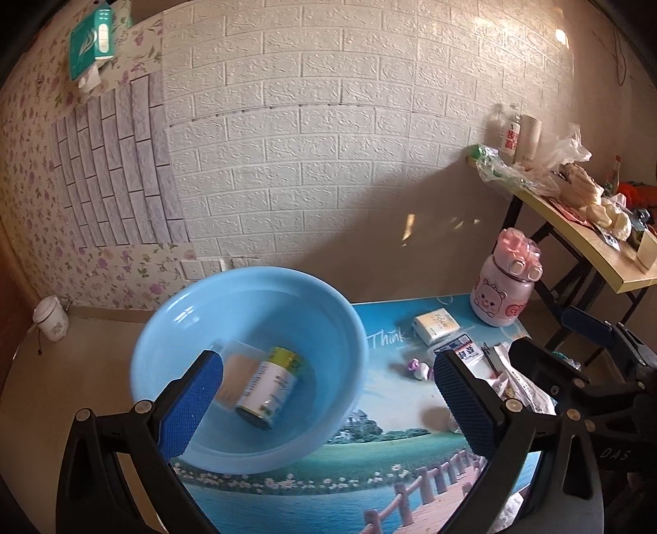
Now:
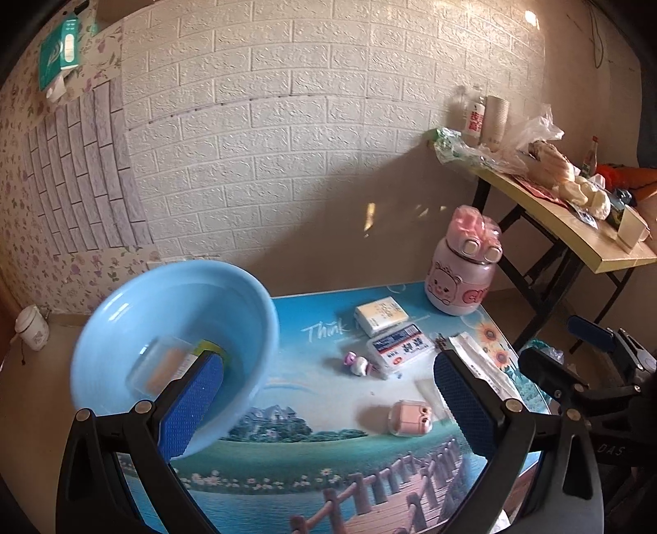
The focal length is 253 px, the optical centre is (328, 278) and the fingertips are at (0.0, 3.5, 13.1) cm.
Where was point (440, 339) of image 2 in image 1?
[485, 347]
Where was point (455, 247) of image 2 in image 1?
[503, 265]
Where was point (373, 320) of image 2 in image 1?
[432, 329]
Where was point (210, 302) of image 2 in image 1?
[279, 309]
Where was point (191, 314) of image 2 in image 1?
[256, 319]
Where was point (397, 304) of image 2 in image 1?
[450, 315]
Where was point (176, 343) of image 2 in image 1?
[243, 348]
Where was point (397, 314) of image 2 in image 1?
[451, 325]
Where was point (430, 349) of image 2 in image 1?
[480, 357]
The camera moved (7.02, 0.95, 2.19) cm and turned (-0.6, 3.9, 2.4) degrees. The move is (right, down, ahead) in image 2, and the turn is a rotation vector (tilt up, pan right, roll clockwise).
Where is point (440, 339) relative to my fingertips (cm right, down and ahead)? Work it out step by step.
Same point in image 1: (485, 347)
Lens distortion: too large to triangulate
Depth ≈ 33.4 cm
Right of the camera ≈ 16.3 cm
Down from the camera ≈ 8.7 cm
Offset = (right, down, depth) - fingertips = (16.3, 8.7, 33.4) - (0.0, 3.5, 13.1) = (16.3, 5.2, 20.3) cm
Would the fingertips close on that exact spot? no
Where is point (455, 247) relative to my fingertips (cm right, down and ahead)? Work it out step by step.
Same point in image 1: (503, 265)
Lens distortion: too large to triangulate
Depth ≈ 31.7 cm
Right of the camera ≈ 17.6 cm
Down from the camera ≈ -4.4 cm
Offset = (right, down, depth) - fingertips = (17.6, -4.4, 31.7) - (0.0, 3.5, 13.1) = (17.6, -7.9, 18.6) cm
Would the fingertips close on that exact spot? no
